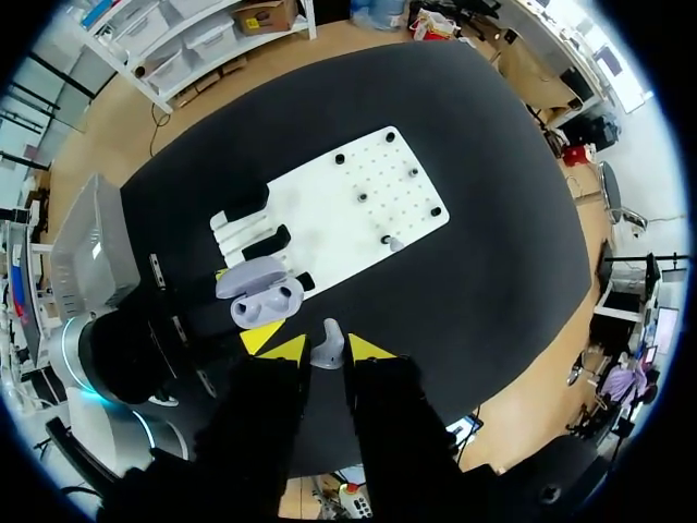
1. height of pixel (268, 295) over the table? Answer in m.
0.152 m.
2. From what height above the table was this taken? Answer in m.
0.291 m.
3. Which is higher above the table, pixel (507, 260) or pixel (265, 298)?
Pixel (265, 298).
